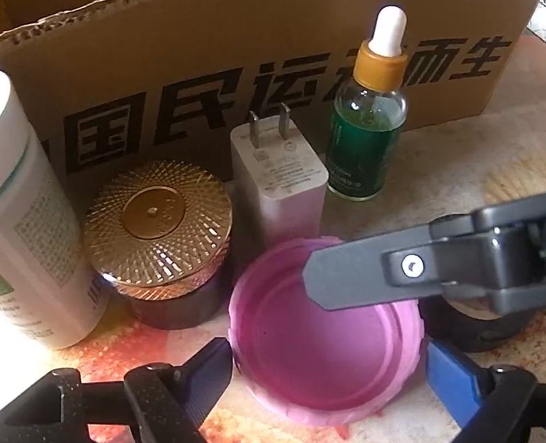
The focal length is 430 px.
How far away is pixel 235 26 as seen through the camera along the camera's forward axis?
0.151 m

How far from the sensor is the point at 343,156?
7.87 inches

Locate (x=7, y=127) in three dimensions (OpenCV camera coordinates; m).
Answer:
(-0.075, -0.027, 0.102)

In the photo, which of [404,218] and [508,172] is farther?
[508,172]

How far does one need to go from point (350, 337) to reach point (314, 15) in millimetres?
127

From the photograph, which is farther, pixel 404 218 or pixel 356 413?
pixel 404 218

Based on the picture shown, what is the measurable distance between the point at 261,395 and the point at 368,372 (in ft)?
0.130

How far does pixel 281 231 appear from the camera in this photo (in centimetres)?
17.8

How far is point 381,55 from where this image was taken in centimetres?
16.0

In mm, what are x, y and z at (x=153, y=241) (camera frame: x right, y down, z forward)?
(-43, 7, 152)

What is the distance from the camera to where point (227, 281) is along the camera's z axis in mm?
180

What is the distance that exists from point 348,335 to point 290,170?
0.221 ft

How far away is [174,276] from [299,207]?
0.057 m

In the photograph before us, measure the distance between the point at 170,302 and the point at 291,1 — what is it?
123 mm

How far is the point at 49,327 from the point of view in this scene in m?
0.154

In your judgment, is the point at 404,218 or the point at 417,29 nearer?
the point at 417,29

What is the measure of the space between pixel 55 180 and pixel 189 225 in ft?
0.172

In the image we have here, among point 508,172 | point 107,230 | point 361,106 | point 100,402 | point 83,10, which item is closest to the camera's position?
point 100,402

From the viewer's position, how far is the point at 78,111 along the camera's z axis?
0.151 metres

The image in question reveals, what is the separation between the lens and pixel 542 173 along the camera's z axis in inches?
9.57

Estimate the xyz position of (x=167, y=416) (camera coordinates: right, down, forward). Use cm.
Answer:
(-2.2, 3.8, 7.7)

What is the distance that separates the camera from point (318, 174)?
16.8 centimetres

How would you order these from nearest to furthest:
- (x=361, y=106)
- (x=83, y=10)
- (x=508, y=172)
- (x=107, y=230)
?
(x=83, y=10)
(x=107, y=230)
(x=361, y=106)
(x=508, y=172)
